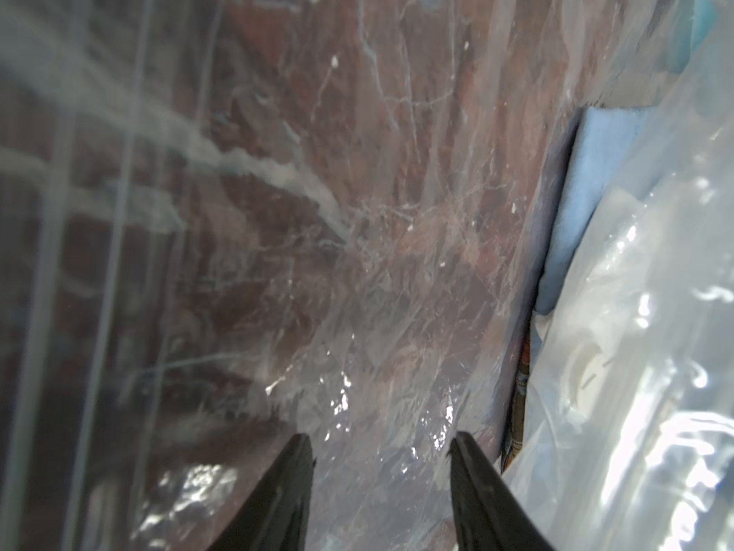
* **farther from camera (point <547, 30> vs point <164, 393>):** Point <547, 30>
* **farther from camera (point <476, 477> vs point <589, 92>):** Point <589, 92>
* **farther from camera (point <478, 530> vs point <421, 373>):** Point <421, 373>
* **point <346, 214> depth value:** 9 cm
